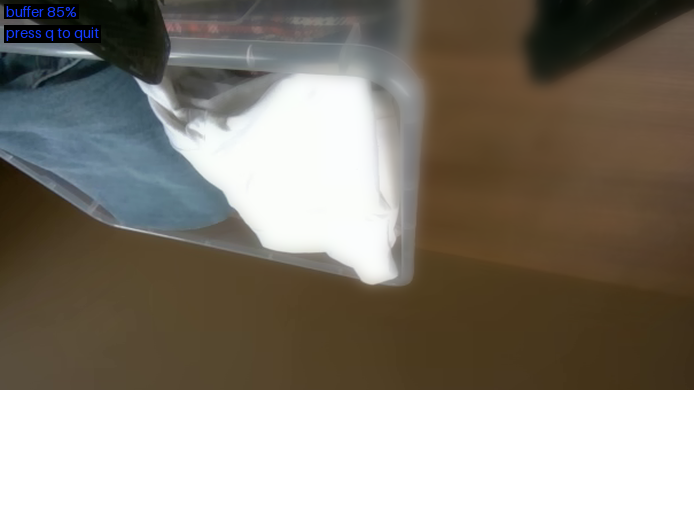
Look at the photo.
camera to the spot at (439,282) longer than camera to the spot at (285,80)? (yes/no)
Yes.

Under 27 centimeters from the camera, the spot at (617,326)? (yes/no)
No.

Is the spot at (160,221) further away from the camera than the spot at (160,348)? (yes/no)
No.

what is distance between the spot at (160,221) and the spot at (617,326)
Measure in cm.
61.2

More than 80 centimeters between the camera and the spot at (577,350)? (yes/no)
No.

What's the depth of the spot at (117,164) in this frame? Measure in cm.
32.1

